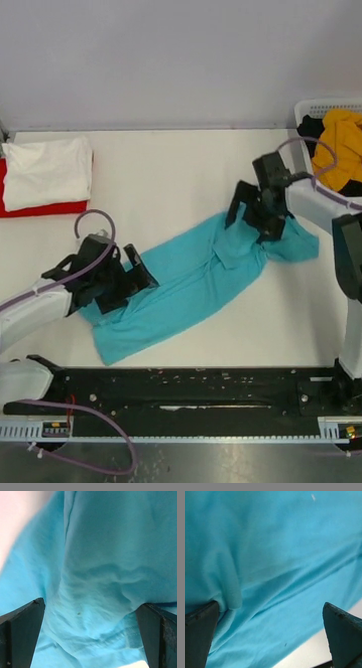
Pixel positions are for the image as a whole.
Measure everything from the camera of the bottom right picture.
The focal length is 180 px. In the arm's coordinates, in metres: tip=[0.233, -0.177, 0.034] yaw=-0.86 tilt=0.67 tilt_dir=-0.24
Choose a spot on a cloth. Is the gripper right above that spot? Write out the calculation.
Cloth: pixel (276, 565)
Where the gripper would land: (255, 592)
Gap right in the picture ~ 0.024 m
Gap up in the picture ~ 0.023 m
Picture right, in the arm's axes = (cos(yaw), sin(yaw)) = (cos(-0.86), sin(-0.86)) = (0.652, -0.758)
Picture up, in the arm's axes = (-sin(yaw), cos(yaw)) = (0.758, 0.652)
Move = gap right * picture right + gap up * picture up = 0.024 * (0.652, -0.758) + 0.023 * (0.758, 0.652) = (0.033, -0.003) m
Goal = tip + move = (0.233, -0.177) + (0.033, -0.003) = (0.266, -0.180) m
Length of the move = sqrt(0.033**2 + (-0.003)**2) = 0.033 m
Lined up (within 0.02 m)? 0.033 >= 0.02, so no
